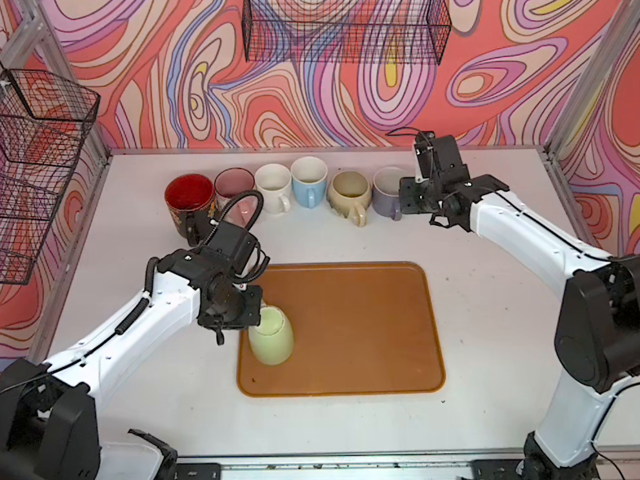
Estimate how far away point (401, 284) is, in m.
0.986
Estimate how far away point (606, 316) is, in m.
0.484
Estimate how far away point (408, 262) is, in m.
1.015
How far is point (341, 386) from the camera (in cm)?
85.2
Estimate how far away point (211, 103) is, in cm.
116.4
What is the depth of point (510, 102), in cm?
116.8
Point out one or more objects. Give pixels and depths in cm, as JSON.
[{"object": "beige ceramic teapot", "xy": [350, 188], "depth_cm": 111.0}]
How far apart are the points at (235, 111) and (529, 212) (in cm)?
77.7
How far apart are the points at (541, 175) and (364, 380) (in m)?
0.712
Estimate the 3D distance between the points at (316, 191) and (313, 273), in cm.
17.9
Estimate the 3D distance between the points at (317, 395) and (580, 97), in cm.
90.8
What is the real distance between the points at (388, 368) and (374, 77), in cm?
64.4
